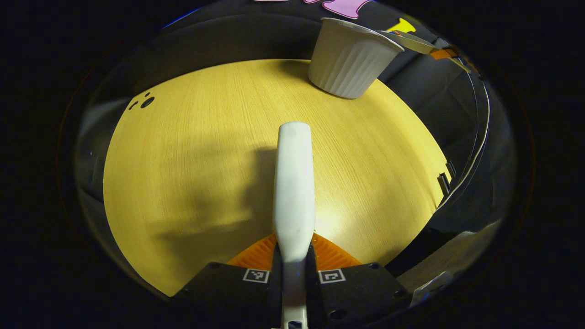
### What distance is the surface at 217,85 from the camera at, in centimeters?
24.6 cm

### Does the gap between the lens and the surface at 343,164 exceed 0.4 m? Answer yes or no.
No

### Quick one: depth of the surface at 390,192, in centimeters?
22.0 cm

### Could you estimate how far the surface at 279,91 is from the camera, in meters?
0.264 m

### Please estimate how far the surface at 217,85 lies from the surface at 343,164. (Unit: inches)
12.6 in

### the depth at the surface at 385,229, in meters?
0.192 m

